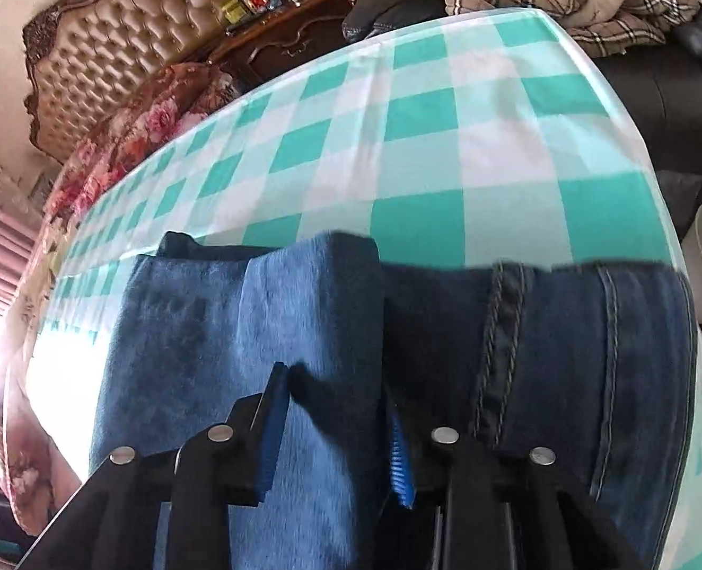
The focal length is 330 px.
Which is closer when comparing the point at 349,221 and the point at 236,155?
the point at 349,221

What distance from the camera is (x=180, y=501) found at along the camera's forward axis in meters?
0.05

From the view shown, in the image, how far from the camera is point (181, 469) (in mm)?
58

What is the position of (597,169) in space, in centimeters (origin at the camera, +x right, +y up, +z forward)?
(14.3, 6.7, 14.0)

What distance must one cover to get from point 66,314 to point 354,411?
2.388ft

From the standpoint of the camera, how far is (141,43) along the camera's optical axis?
1004mm

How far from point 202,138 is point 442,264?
42.9 cm

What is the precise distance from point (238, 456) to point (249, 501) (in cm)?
1.2

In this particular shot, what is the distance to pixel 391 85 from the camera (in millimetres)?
258

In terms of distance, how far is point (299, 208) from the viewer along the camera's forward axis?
0.24 metres

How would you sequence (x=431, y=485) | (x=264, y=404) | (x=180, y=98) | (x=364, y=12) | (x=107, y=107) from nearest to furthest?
(x=431, y=485), (x=264, y=404), (x=364, y=12), (x=180, y=98), (x=107, y=107)

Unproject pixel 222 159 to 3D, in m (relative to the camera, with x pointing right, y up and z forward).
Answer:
(-0.150, 0.151, 0.348)

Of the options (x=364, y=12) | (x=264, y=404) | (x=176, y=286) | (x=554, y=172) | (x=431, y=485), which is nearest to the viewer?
(x=431, y=485)

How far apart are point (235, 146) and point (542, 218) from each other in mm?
335

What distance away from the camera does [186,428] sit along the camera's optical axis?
0.507ft

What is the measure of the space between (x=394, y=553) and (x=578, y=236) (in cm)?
16.5

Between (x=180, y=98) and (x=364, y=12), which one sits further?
(x=180, y=98)

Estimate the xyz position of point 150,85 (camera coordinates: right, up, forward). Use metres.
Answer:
(-0.857, 0.888, 1.033)

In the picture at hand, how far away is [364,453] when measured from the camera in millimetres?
97

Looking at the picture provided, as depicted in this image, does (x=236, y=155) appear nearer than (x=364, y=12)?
Yes

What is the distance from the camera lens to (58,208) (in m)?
1.07

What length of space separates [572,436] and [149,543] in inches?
4.99

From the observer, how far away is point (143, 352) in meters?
0.18
